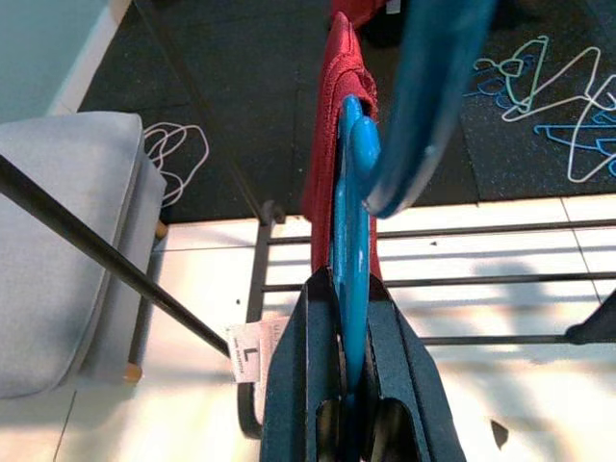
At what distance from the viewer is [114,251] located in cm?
33.7

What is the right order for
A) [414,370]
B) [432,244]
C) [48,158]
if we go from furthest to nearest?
[432,244] → [48,158] → [414,370]

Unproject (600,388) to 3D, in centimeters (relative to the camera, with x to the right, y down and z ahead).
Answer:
(51.6, 28.9, 69.0)

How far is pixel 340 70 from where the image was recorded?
0.409 feet

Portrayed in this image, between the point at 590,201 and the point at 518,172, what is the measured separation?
0.162 meters

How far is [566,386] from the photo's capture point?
0.697 m

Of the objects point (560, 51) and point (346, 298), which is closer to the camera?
point (346, 298)

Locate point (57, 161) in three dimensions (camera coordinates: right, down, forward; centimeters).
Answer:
(-44.1, -11.2, 69.4)

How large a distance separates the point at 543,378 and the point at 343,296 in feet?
2.650

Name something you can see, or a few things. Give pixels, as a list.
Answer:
- hanger (351,221)

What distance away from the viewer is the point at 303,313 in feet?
0.262

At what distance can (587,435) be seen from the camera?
656 millimetres

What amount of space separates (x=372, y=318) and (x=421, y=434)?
0.023m

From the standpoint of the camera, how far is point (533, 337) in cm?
67.0

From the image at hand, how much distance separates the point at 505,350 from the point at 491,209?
0.330 metres

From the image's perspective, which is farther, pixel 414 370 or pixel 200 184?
pixel 200 184

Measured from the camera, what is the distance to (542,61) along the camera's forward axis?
1131mm

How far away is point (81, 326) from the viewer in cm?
57.1
